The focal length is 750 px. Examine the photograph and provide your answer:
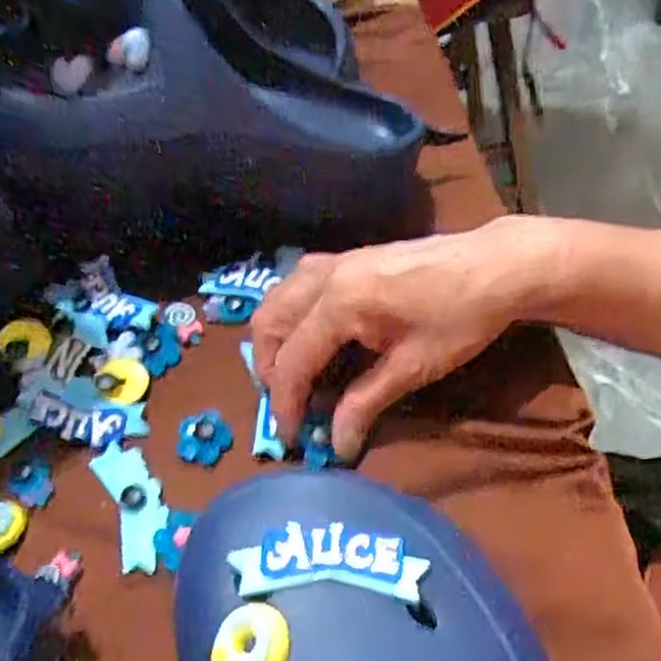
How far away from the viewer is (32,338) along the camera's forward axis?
0.393m

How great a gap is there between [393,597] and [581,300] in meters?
0.155

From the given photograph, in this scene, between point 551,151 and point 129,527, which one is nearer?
point 129,527

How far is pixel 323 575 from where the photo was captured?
247mm

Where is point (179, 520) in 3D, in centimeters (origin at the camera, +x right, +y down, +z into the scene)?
(-6.5, 8.1, 32.6)

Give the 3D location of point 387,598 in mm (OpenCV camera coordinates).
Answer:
(18, 86, 244)

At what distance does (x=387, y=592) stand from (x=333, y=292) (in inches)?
4.80

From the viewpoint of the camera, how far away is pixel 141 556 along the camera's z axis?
0.324 meters

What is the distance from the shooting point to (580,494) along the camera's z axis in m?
0.314

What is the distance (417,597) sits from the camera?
24.4 cm

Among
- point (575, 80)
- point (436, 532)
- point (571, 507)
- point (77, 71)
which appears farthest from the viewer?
point (575, 80)

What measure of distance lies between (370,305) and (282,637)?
13.0 centimetres

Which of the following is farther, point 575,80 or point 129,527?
point 575,80

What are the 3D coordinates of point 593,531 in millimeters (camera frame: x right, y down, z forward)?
(108, 83, 307)

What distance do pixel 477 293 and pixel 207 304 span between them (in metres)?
0.156

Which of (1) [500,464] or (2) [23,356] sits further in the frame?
(2) [23,356]

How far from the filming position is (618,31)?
5.367 ft

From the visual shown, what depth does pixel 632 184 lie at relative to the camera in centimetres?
169.4

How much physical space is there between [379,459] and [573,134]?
4.632ft

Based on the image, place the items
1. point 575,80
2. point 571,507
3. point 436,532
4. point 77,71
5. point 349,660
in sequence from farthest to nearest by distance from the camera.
point 575,80, point 77,71, point 571,507, point 436,532, point 349,660

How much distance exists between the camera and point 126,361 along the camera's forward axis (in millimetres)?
379

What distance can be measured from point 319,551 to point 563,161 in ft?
5.054

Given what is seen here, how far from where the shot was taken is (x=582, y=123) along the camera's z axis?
155.7 centimetres
